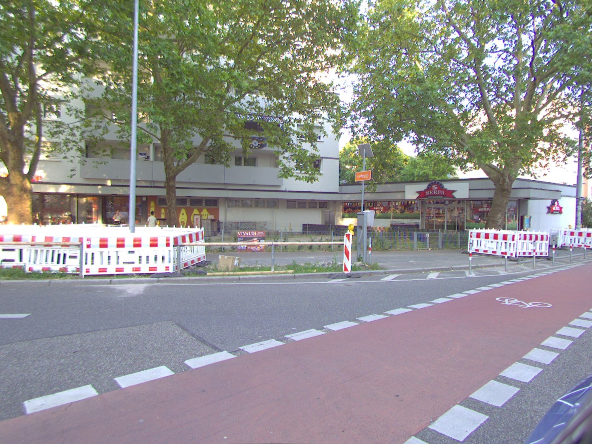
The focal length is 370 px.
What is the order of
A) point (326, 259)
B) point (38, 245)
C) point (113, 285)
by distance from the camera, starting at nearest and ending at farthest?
1. point (113, 285)
2. point (38, 245)
3. point (326, 259)

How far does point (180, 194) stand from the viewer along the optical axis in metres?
26.2

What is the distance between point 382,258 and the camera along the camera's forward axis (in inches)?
542

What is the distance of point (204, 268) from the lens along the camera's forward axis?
999cm

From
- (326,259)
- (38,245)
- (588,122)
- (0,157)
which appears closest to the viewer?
(38,245)

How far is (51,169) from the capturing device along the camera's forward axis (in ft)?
81.6

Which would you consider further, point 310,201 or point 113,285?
point 310,201

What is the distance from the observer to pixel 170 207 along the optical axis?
2263 cm

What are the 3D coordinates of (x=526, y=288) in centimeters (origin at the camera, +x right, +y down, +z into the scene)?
(514, 142, 855)

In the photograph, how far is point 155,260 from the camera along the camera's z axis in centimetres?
1185

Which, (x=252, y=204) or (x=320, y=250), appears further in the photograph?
(x=252, y=204)

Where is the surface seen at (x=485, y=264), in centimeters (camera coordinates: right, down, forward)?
(662, 142, 1332)

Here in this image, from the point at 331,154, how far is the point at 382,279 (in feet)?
78.4

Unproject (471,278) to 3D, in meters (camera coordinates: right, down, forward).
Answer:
(4.69, 1.44, 10.13)

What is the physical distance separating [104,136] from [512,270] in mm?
25836

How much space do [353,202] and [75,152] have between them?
22.5m

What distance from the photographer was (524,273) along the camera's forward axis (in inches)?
441

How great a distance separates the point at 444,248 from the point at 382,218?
12633mm

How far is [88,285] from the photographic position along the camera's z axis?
783cm

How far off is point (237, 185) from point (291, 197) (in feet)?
14.7

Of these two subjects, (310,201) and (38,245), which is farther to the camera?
(310,201)

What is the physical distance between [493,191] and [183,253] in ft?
71.1

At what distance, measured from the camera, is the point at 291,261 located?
39.2ft
